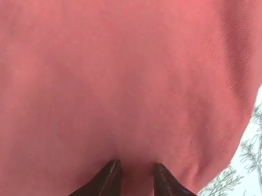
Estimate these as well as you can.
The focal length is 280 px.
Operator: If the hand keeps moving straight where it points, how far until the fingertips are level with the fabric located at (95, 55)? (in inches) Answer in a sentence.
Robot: Only counting the approach direction, the fabric located at (95, 55) is forward of the fingertip plane by 1.2 in.
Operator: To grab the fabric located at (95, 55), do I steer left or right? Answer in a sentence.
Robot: The side of the gripper that the fabric located at (95, 55) is on is the left.
